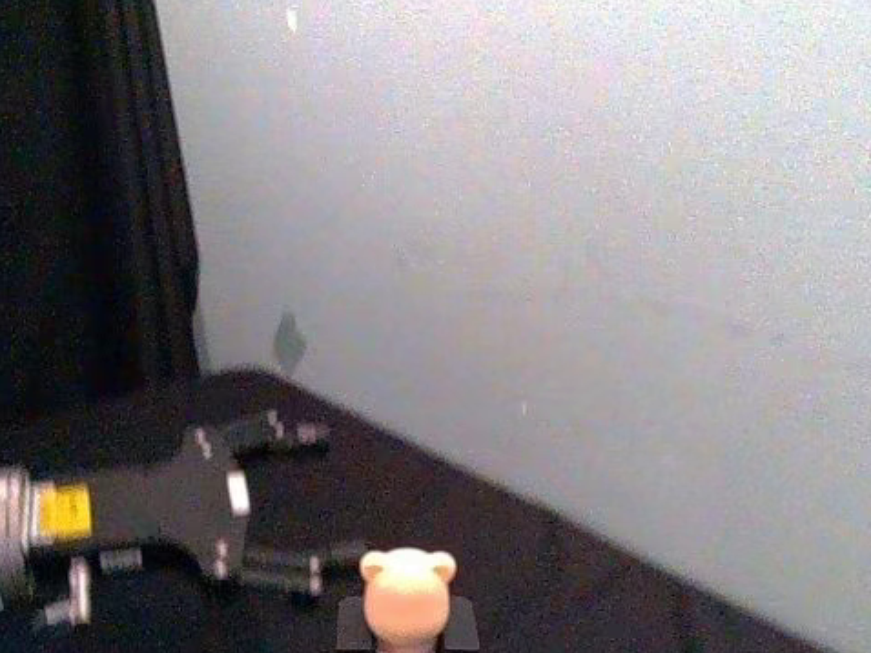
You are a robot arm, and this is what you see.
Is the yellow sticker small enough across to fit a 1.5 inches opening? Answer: Yes
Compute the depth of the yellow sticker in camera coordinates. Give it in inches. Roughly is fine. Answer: It's roughly 13 inches from the lens.
